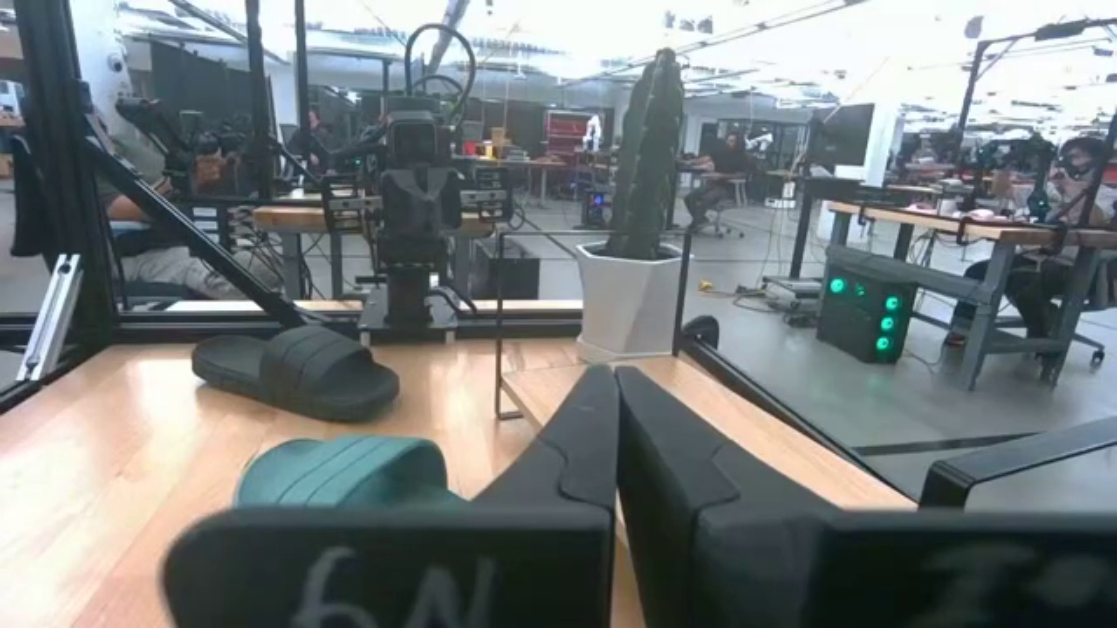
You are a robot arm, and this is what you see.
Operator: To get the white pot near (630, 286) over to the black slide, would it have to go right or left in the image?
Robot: left
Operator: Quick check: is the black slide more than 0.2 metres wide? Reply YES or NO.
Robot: NO
